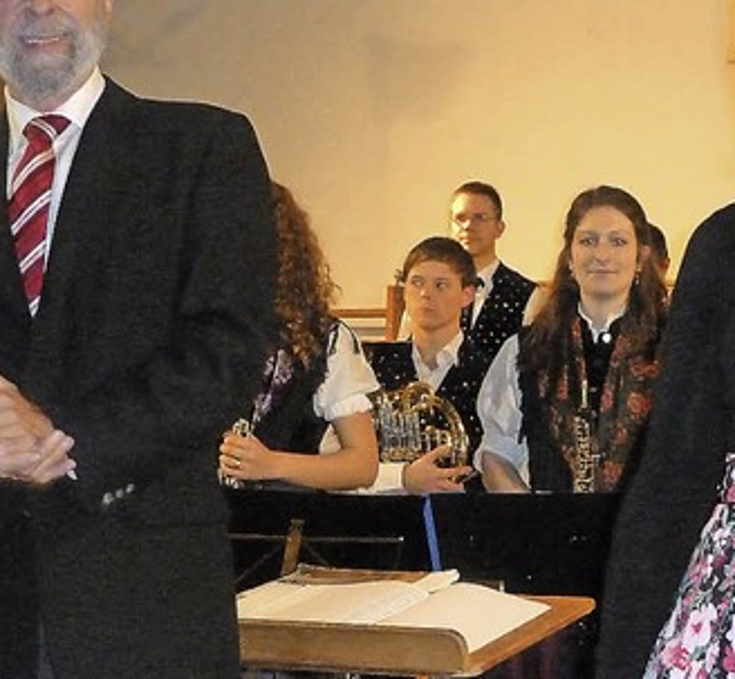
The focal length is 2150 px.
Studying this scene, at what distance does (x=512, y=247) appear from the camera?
866 centimetres

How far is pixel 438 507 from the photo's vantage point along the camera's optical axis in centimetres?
408

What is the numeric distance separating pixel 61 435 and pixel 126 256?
9.6 inches

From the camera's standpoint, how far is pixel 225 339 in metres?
2.31

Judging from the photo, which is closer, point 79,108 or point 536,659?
point 79,108

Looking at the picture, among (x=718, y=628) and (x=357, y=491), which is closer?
(x=718, y=628)

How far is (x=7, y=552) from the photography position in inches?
90.3

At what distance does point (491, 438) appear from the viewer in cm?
511

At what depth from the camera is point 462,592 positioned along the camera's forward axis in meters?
3.15

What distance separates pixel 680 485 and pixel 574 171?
21.7 ft

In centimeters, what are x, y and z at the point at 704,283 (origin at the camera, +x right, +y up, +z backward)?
(32, 5, -206)

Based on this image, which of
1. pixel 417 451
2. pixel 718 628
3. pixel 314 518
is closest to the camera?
pixel 718 628

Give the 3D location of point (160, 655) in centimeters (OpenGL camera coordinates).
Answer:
(-22, -33, -226)

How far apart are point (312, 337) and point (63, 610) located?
2236mm

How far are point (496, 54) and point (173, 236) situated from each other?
651 centimetres

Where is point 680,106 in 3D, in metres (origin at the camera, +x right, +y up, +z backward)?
(1.22, 0.91, -8.42)

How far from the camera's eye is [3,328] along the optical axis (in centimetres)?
239

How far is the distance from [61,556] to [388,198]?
6.71 m

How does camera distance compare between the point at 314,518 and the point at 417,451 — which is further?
the point at 417,451

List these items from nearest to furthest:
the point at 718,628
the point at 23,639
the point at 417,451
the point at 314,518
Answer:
1. the point at 718,628
2. the point at 23,639
3. the point at 314,518
4. the point at 417,451

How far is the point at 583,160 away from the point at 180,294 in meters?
6.32

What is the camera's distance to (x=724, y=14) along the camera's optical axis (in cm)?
835

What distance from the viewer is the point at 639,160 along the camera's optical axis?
8.47 metres
